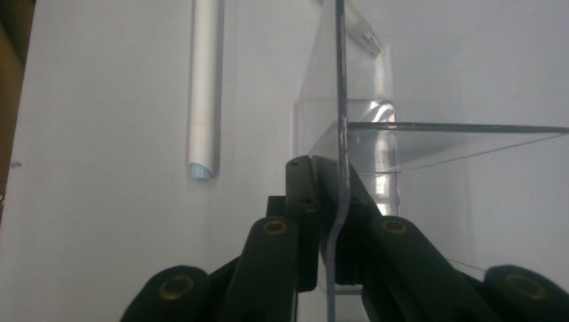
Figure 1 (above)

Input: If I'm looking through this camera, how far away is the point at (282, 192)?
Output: About 16.2 cm
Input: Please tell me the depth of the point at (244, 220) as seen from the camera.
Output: About 15.9 cm
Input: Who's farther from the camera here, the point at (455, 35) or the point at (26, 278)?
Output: The point at (455, 35)
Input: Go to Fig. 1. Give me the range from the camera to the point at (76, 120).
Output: About 15.8 cm
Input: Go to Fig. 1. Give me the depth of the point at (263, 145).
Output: About 16.4 cm
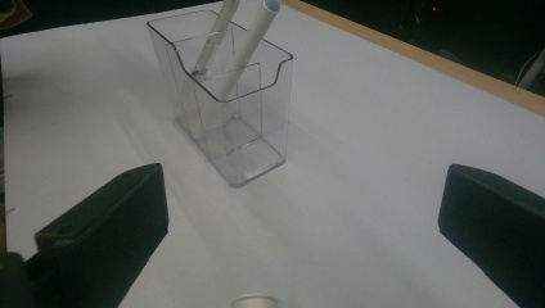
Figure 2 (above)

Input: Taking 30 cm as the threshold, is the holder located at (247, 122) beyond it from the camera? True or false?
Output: False
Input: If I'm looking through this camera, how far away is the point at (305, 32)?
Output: About 49.8 cm
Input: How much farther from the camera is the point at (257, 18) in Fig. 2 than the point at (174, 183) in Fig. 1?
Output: 3.9 cm
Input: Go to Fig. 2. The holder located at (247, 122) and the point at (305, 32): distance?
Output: About 36.4 cm
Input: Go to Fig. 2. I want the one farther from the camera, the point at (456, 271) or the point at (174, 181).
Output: The point at (174, 181)
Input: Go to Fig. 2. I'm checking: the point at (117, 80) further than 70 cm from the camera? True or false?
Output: False
